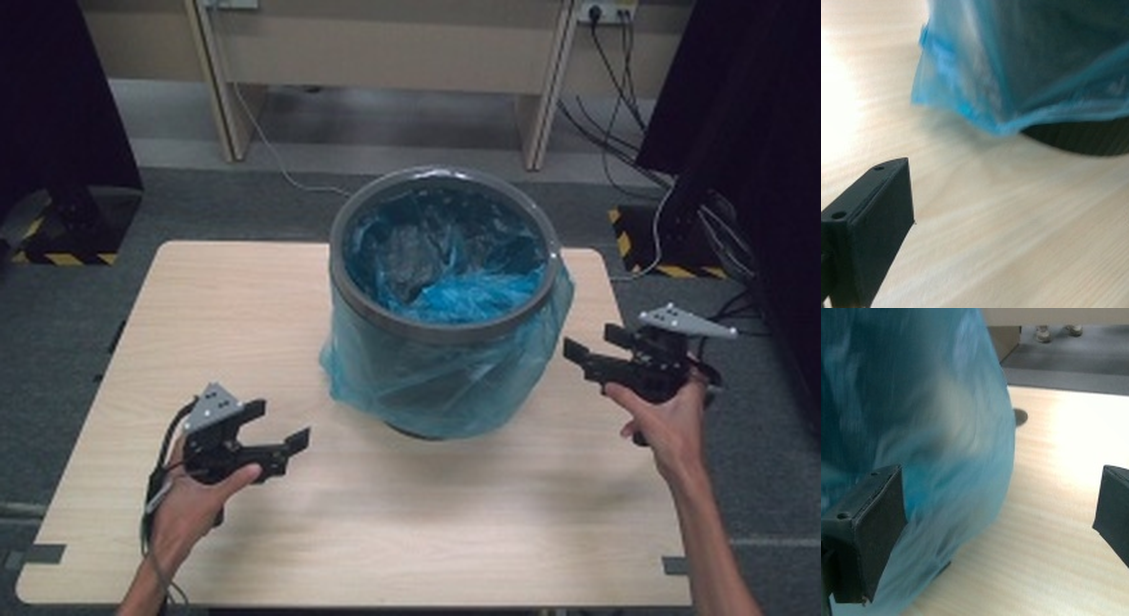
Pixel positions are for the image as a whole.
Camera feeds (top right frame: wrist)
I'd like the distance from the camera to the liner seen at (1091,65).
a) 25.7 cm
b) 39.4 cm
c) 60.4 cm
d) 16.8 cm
d)
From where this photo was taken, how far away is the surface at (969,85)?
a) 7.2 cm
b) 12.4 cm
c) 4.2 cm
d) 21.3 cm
d)
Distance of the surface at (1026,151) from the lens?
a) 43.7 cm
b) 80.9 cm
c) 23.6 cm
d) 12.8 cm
c)
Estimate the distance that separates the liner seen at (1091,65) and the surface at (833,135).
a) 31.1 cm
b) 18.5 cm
b)
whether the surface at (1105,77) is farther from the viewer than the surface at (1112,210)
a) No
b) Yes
a)
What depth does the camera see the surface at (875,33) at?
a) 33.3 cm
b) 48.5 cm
a)
